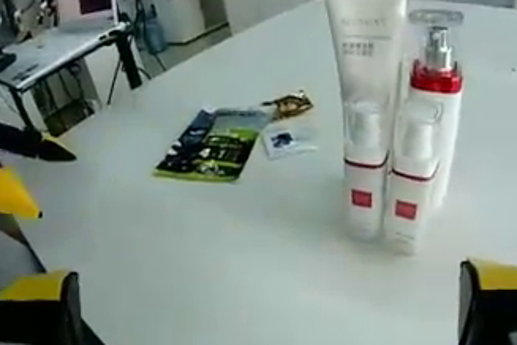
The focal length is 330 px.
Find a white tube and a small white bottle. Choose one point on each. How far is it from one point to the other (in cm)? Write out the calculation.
White tube: at (364, 10), depth: about 21.4 cm
Small white bottle: at (364, 147), depth: about 20.4 cm
Offset across the image: about 9.4 cm
Depth offset = 21.4 - 20.4 = 1.0 cm
Total distance = sqrt(offset across the image^2 + depth offset^2) = sqrt(9.4^2 + 1.0^2) = 9.5 cm
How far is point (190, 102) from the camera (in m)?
0.55
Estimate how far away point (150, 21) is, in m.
3.55
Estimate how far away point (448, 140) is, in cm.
21.7
